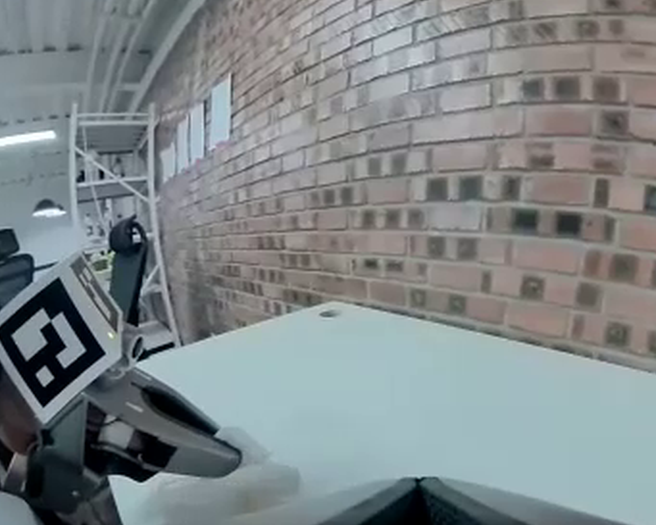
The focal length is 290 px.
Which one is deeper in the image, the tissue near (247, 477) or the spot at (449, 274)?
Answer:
the spot at (449, 274)
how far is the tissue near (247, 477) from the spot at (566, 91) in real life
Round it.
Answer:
70cm
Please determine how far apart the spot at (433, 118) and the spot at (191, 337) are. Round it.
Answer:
218cm
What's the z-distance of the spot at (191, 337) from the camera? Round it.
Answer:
216cm
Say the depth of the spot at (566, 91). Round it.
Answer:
37cm
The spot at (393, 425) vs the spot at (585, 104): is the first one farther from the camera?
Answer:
no
